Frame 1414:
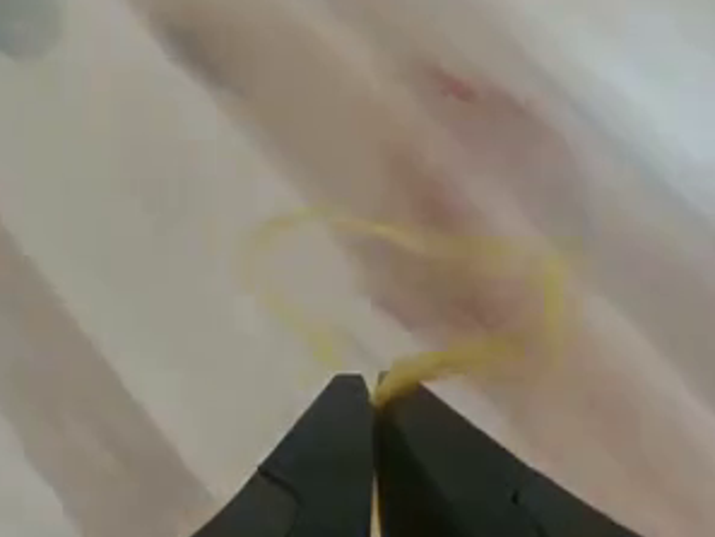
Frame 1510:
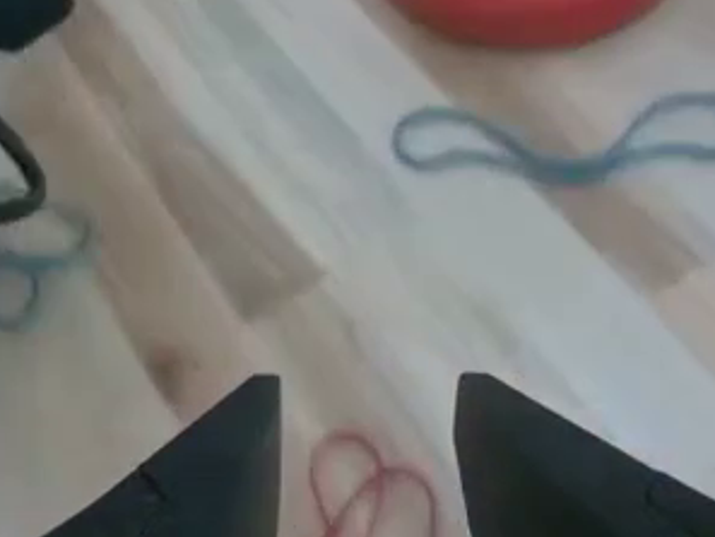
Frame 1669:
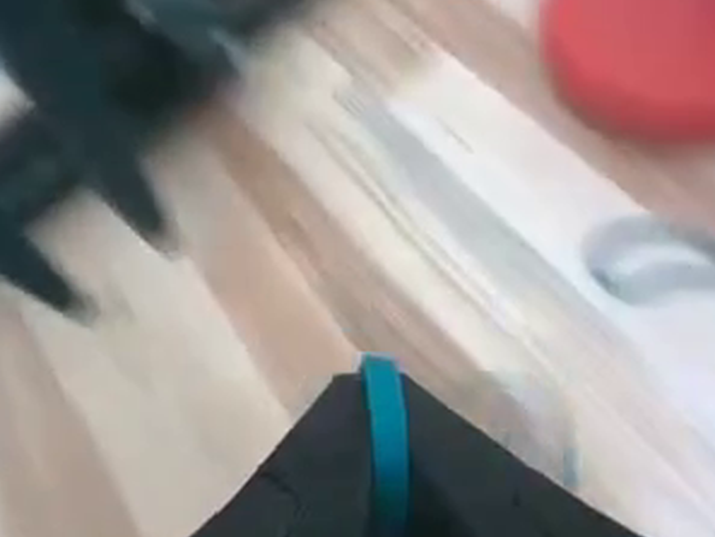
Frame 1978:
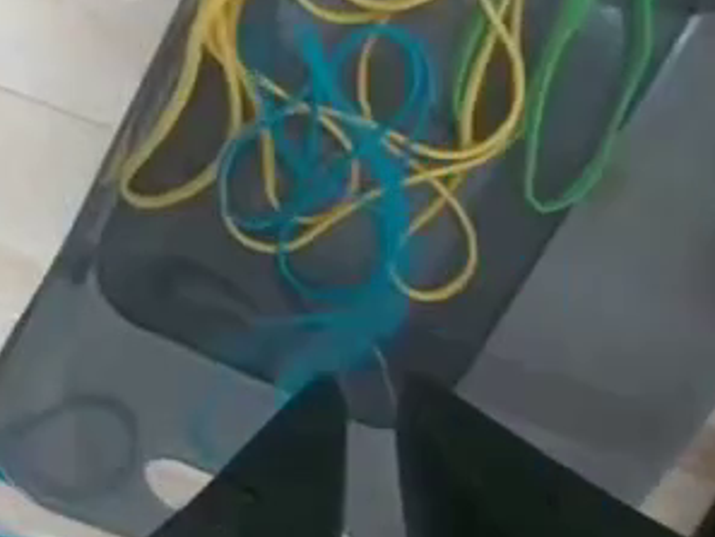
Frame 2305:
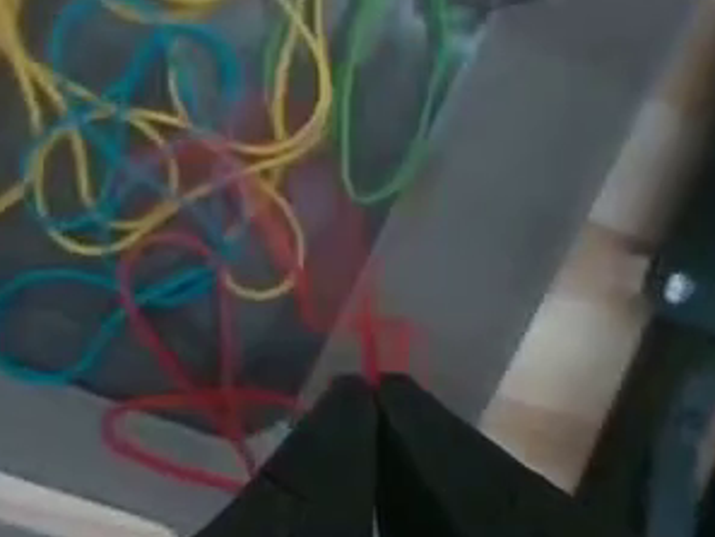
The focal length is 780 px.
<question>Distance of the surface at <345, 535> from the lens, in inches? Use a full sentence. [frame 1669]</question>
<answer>The depth of the surface at <345, 535> is 2.5 inches.</answer>
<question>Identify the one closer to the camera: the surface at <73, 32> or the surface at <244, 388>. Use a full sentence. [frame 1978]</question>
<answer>Measured from the camera, the closer of the surface at <73, 32> and the surface at <244, 388> is the surface at <73, 32>.</answer>
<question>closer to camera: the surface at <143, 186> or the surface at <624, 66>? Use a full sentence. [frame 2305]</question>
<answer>Measured from the camera, the closer of the surface at <143, 186> and the surface at <624, 66> is the surface at <143, 186>.</answer>
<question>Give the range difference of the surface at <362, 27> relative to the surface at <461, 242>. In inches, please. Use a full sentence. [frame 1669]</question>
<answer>The surface at <362, 27> is farther from the camera than the surface at <461, 242> by 3.5 inches.</answer>
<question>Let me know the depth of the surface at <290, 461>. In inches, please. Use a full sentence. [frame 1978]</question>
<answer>The surface at <290, 461> has a depth from the camera of 3.0 inches.</answer>
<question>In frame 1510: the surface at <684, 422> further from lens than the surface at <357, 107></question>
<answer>No.</answer>
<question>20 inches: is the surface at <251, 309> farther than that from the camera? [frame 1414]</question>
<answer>No.</answer>
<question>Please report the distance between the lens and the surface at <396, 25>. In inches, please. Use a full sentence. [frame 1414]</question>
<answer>Along the camera's viewing axis, the surface at <396, 25> is 9.6 inches out.</answer>
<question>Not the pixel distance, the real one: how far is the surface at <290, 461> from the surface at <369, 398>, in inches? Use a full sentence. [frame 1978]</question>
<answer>Between the surface at <290, 461> and the surface at <369, 398>, the distance is 6.9 inches.</answer>
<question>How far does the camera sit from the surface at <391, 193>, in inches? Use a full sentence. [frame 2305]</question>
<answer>From where the picture was taken, the surface at <391, 193> is about 9.7 inches away.</answer>
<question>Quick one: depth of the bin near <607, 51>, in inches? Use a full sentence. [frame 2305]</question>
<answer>The bin near <607, 51> is at a depth of 10.1 inches.</answer>
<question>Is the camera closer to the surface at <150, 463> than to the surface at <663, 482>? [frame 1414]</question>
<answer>No.</answer>
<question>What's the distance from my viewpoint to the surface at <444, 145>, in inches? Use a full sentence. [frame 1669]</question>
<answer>The camera depth at the surface at <444, 145> is 15.4 inches.</answer>
